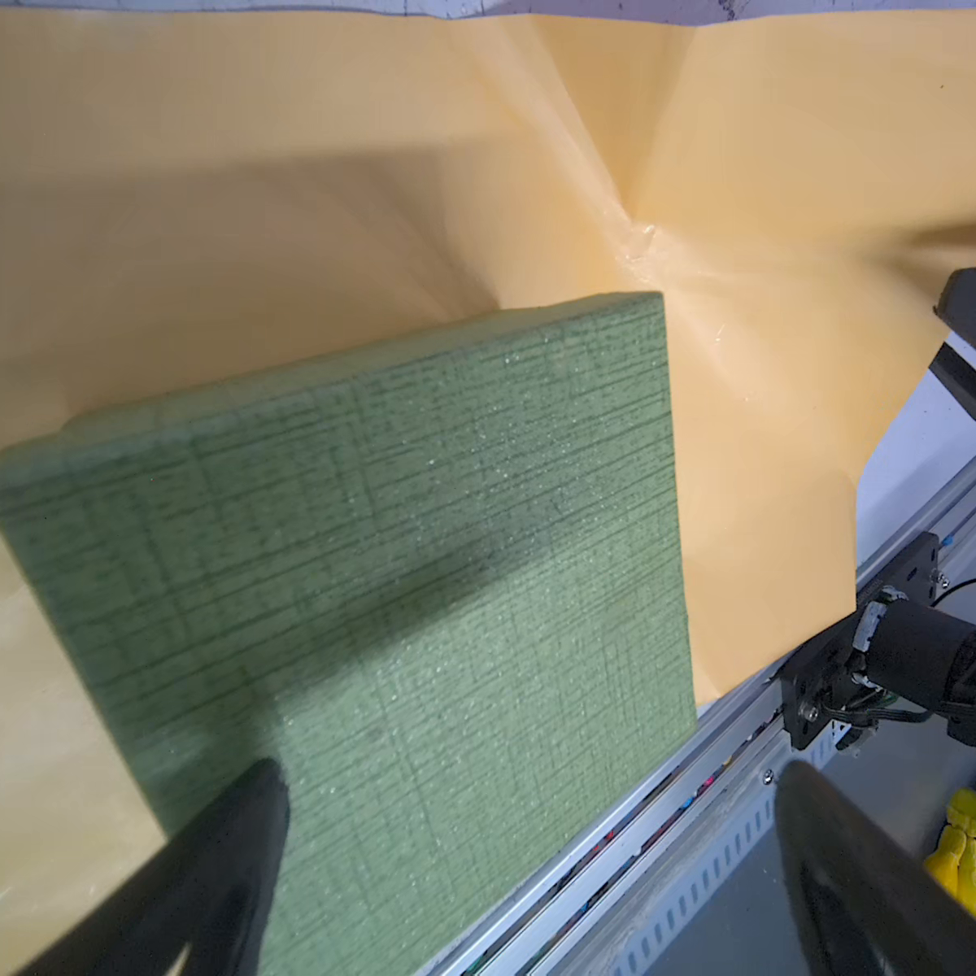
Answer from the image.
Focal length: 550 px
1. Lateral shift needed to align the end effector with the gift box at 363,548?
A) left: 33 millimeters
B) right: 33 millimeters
A)
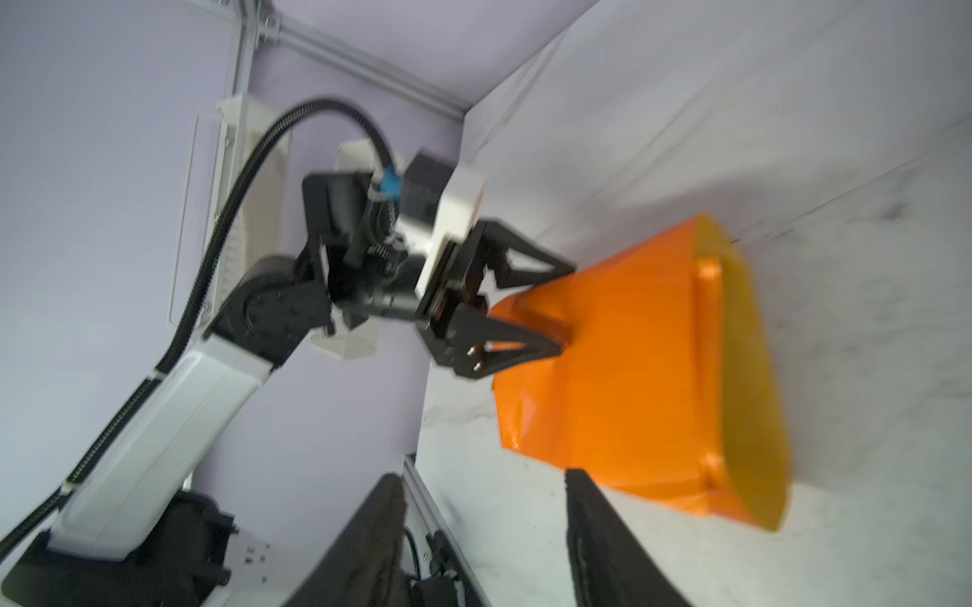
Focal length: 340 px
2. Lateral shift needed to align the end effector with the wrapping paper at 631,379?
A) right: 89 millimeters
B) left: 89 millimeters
A)
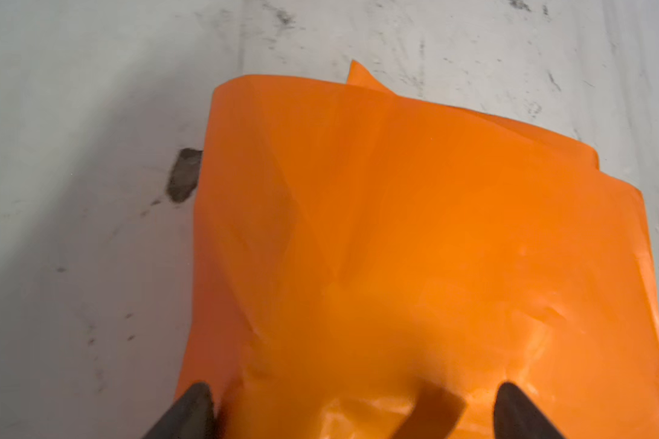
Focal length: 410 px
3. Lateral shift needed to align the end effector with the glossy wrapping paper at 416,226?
right: 16 millimeters
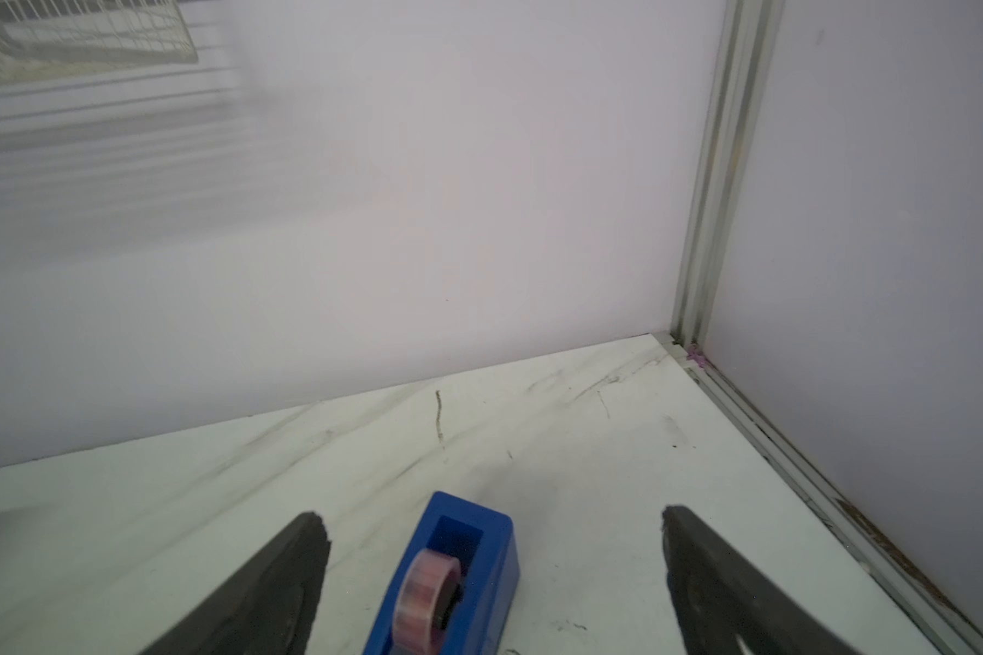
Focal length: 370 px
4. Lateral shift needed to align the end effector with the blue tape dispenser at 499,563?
right: 5 millimeters
